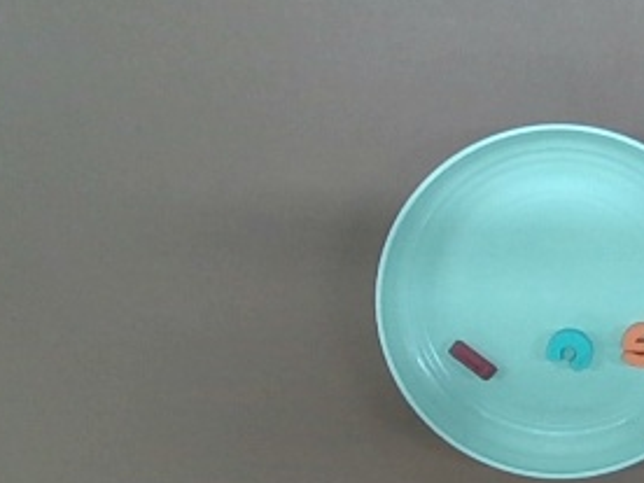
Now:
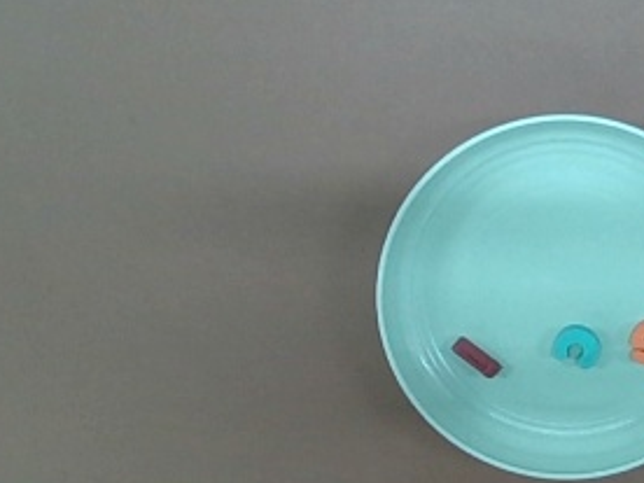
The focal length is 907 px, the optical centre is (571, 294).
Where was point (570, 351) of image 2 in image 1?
[563, 353]
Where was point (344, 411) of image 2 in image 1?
[344, 413]
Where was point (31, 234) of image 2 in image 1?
[41, 241]
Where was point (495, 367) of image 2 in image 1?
[491, 370]
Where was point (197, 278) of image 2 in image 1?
[201, 284]
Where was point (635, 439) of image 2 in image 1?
[627, 439]
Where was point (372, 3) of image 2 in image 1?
[371, 18]
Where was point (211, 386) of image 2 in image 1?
[214, 388]
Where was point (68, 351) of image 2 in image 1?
[76, 355]
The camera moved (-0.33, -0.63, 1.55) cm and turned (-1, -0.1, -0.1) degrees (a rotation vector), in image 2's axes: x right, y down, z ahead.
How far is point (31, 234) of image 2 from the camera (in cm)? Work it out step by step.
In image 1: (41, 241)
Lens distortion: too large to triangulate
Depth ≈ 48.8 cm
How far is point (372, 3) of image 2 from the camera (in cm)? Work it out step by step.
In image 1: (371, 18)
Lens distortion: small
Without the rotation = (371, 18) rotated by (1, 0.1, 0.1) degrees = (372, 0)
Shift in y = 0 − 3 = -3 px, too small to triangulate
Depth ≈ 45.7 cm
